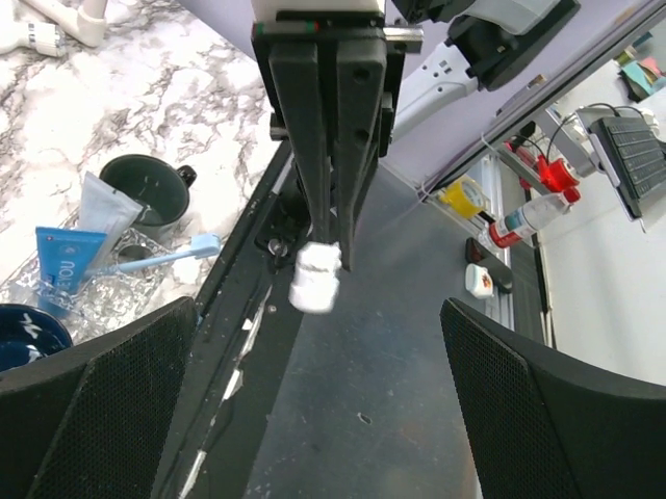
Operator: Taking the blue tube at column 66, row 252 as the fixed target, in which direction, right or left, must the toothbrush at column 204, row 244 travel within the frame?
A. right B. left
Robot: B.
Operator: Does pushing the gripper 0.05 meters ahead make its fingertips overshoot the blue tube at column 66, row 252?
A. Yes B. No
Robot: B.
